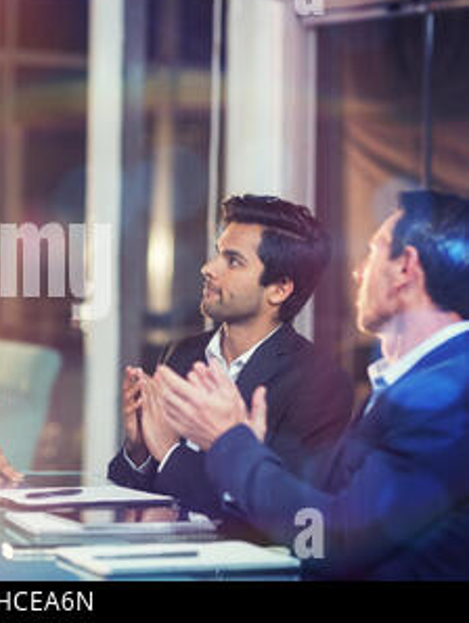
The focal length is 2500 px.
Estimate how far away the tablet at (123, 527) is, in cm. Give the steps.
Edges: (7, 528), (213, 522)
True size ≈ 30.4 cm
Size in pixels = √((213 − 7)² + (528 − 522)²) = 206 px
Distance = focal length × true size ÷ size in pixels = 2500 × 30.4 ÷ 206 = 368.9 cm
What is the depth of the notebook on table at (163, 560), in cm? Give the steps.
Edges: (56, 563), (294, 557)
True size ≈ 31.1 cm
Size in pixels = √((294 − 56)² + (563 − 557)²) = 238 px
Distance = focal length × true size ÷ size in pixels = 2500 × 31.1 ÷ 238 = 326.7 cm
